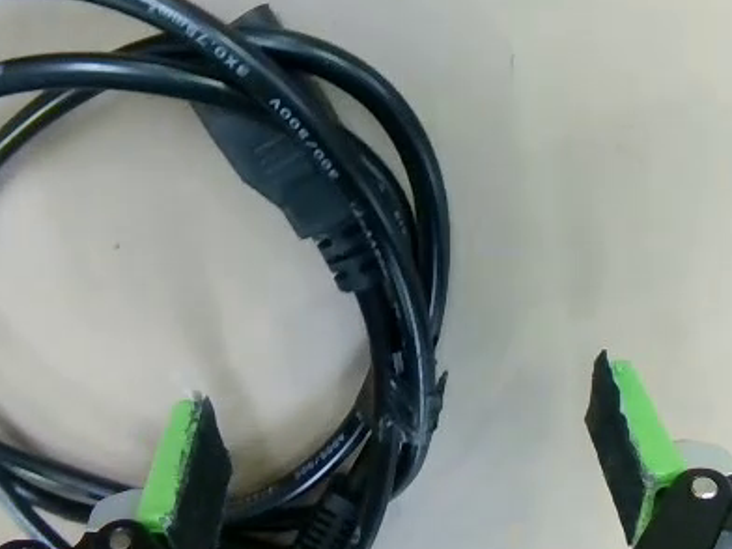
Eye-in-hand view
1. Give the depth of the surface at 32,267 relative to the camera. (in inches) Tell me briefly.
Roughly 6.2 inches from the viewpoint.
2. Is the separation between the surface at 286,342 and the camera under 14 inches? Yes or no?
Yes
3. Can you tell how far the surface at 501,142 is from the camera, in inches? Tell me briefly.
About 5.7 inches from the camera.
